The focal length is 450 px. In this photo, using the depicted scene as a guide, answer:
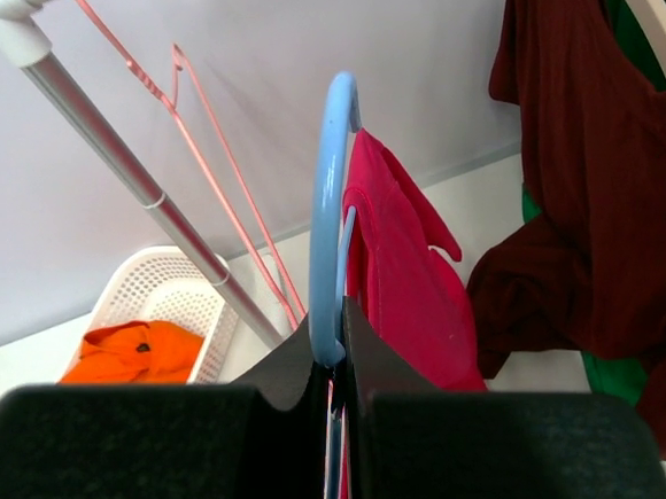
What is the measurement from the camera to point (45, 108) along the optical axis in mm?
542

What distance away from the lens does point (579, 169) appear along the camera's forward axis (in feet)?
1.424

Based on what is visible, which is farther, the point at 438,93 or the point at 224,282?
the point at 438,93

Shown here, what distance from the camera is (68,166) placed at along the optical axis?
2.007 feet

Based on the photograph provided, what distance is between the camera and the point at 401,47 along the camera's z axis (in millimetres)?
582

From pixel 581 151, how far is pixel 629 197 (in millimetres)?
156

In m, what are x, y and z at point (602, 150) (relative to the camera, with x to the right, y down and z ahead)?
(0.198, -0.073, 0.324)

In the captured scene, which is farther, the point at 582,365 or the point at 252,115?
the point at 252,115

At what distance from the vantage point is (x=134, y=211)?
0.699 metres

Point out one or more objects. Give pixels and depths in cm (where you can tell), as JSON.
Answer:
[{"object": "light-blue hanger", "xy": [327, 204]}, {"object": "clothes rail", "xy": [119, 158], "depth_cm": 32.2}]

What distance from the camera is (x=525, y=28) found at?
47.7cm

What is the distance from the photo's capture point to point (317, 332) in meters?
0.094

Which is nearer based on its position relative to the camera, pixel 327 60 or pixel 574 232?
pixel 574 232

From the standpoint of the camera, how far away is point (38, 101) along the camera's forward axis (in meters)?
0.533

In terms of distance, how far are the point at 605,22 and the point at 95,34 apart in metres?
0.488

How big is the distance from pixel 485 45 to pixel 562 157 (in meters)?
0.235

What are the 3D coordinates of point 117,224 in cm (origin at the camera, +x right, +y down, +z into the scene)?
(-33.9, -4.0, 71.3)

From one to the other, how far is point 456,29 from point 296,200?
34.9 cm
